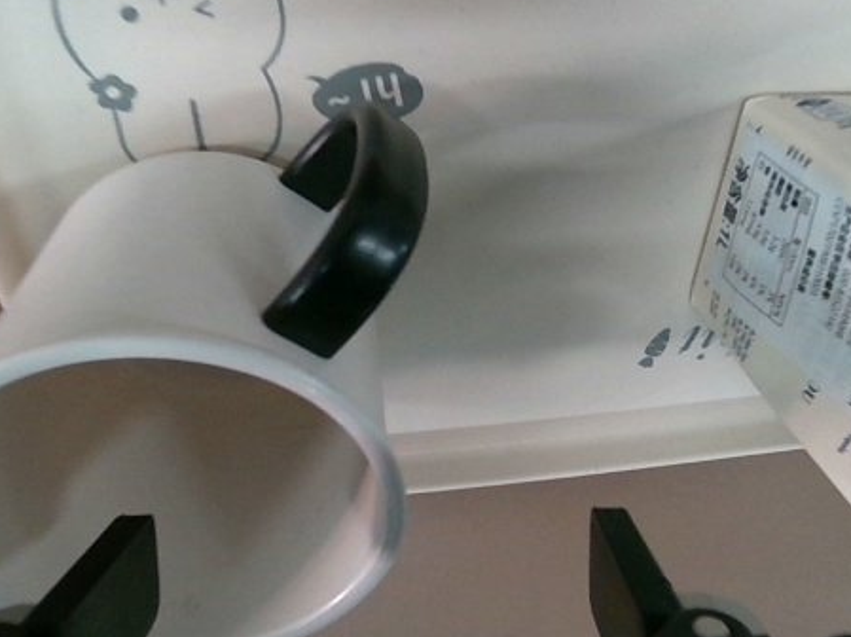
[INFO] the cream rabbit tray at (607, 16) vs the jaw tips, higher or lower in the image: Higher
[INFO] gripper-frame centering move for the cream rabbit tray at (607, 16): Right by 5.7 cm / up by 12.0 cm
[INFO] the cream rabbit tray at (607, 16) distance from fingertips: 13.7 cm
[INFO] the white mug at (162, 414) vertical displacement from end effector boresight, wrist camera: Up by 1.3 cm
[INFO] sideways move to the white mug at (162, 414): Left by 6.4 cm
